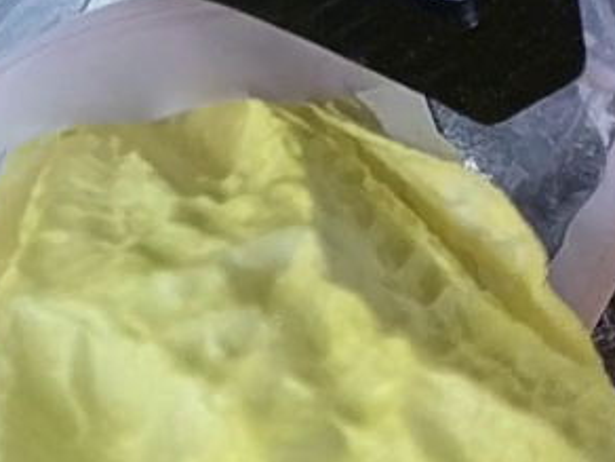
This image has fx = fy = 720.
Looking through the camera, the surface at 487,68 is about 7.8 cm away.
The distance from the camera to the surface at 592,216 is 16.4 cm.
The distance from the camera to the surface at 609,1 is 18.0 cm.
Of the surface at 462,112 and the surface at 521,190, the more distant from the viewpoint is the surface at 521,190.
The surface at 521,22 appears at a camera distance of 7.4 cm.
